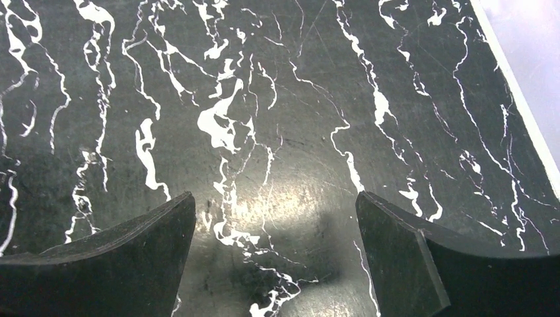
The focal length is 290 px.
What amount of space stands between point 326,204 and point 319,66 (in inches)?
4.29

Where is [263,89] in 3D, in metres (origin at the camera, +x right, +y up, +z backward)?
(-0.013, 0.055, -0.220)

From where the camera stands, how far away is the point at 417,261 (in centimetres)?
8.4

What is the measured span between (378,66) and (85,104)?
22.7 cm

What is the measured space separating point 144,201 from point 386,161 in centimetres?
17.4

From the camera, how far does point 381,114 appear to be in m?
0.22

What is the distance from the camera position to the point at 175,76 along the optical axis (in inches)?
8.62

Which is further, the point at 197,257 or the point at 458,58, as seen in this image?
the point at 458,58

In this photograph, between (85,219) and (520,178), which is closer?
(85,219)

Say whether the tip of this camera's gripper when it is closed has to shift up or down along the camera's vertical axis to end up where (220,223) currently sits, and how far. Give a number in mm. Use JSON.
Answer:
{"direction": "down", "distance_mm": 25}

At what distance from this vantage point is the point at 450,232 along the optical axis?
0.09 m

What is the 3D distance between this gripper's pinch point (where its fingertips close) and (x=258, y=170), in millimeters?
57

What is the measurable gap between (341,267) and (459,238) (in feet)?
0.39

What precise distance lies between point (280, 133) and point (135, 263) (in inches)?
5.64

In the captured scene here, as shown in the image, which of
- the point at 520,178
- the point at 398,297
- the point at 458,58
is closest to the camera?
the point at 398,297

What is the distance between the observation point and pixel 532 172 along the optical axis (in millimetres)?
215

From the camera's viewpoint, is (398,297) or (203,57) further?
(203,57)

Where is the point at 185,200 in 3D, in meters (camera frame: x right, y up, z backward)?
(-0.044, -0.018, -0.132)

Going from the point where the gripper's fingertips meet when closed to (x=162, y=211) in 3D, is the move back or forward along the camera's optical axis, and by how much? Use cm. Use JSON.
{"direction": "back", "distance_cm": 3.6}

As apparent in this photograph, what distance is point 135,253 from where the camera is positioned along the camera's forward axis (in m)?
0.09

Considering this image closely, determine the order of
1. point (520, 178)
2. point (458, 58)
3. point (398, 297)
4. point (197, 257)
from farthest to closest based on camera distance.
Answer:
1. point (458, 58)
2. point (520, 178)
3. point (197, 257)
4. point (398, 297)

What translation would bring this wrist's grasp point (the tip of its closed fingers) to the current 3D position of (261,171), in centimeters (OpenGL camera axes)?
(-0.5, 1.0, -5.6)

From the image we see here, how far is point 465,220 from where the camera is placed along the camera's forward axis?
204 millimetres

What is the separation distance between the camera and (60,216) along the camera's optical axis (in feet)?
0.62

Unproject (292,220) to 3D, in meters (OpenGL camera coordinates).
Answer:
(0.009, -0.041, -0.198)

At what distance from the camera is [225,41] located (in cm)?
22.9

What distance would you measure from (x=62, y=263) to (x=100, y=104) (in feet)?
0.61
